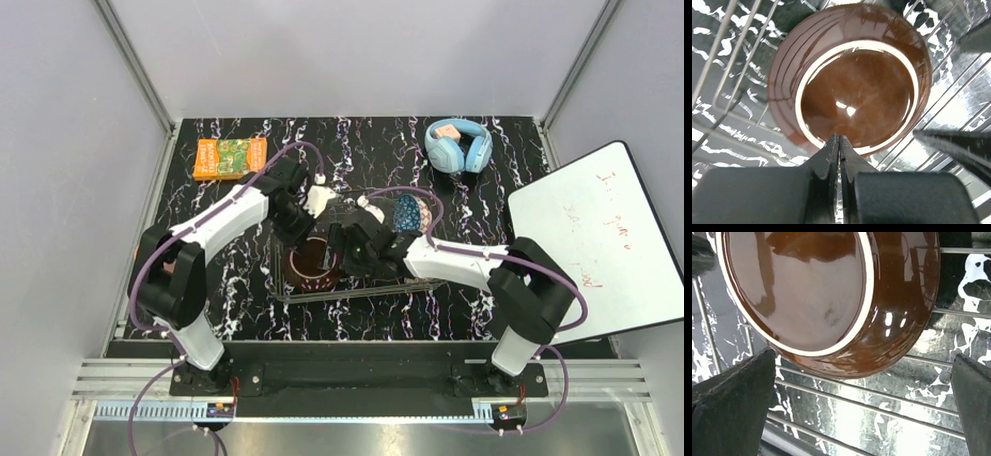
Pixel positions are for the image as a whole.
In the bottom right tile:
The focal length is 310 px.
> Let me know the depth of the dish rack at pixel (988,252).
about 0.146 m
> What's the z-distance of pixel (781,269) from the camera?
about 0.169 m
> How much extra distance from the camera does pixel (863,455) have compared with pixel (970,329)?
about 0.099 m
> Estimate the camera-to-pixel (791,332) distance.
about 0.181 m
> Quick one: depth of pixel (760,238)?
about 0.169 m
